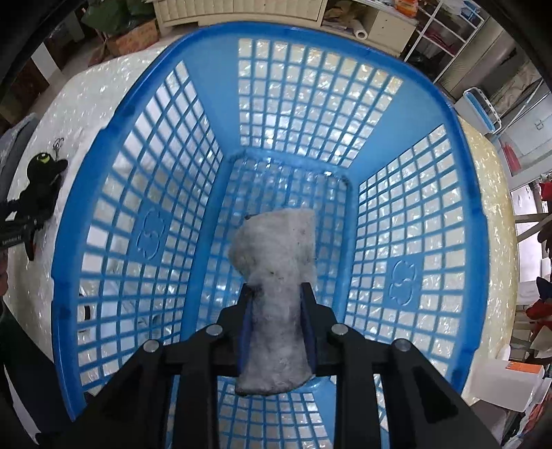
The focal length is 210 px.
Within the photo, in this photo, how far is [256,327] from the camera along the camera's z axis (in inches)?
3.92

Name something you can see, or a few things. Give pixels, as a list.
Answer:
- blue basket [473, 193]

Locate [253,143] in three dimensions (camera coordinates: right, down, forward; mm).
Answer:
(-25, -99, 208)

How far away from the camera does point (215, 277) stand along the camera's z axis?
0.20m

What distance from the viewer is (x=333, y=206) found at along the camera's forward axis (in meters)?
0.23

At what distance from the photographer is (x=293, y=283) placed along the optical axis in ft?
0.36

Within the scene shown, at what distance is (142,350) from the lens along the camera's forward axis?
0.06m

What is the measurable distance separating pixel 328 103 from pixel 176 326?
9.48 inches

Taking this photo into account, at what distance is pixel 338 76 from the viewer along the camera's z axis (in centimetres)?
11.9

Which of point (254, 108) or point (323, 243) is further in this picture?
point (323, 243)

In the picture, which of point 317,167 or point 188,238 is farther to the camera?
point 317,167

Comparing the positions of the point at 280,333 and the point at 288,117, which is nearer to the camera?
the point at 280,333

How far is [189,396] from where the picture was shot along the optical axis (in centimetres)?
4.4

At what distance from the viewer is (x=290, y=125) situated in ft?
0.58

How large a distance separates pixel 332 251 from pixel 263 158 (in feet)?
0.42

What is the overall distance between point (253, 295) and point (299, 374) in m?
0.05

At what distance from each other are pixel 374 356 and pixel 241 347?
0.05 meters

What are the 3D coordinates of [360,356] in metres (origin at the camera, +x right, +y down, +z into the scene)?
(0.029, 0.041, 0.061)
